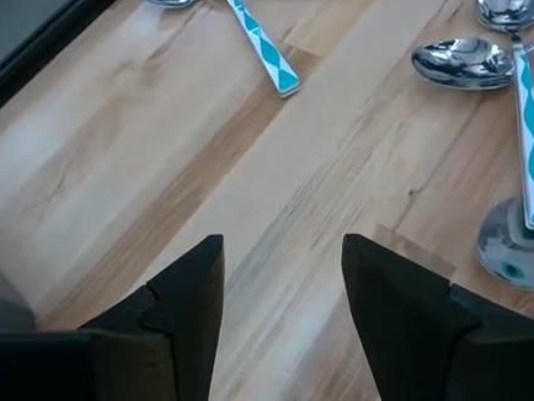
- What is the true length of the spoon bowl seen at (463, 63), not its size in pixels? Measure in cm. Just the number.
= 5.1
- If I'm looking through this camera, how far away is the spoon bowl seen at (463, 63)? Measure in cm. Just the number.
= 21.5
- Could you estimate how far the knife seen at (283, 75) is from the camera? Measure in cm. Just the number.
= 25.6
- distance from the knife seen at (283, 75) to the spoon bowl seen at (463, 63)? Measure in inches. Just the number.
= 4.0
